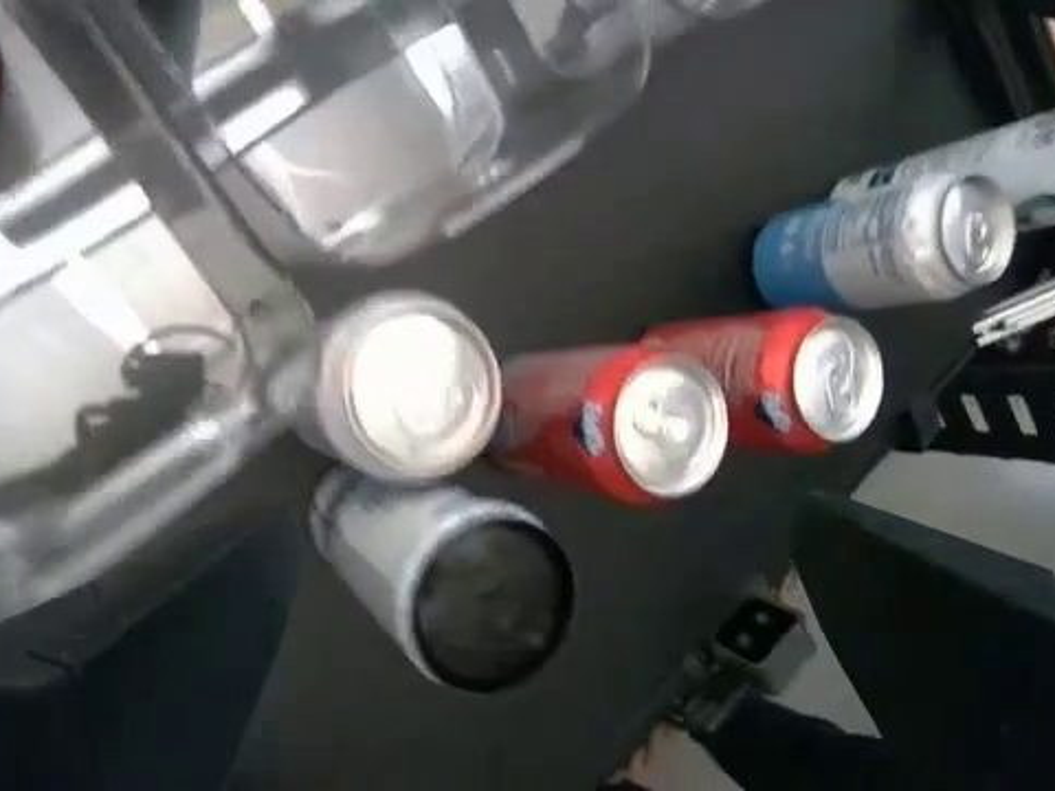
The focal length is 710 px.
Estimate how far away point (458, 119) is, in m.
0.361
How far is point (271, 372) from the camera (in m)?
0.330
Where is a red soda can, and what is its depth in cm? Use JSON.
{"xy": [792, 359], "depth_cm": 30.2}
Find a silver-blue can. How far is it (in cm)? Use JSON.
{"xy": [908, 244], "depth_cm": 34.9}
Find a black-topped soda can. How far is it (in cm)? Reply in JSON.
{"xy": [445, 556], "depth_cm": 20.5}
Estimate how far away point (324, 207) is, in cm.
33.6
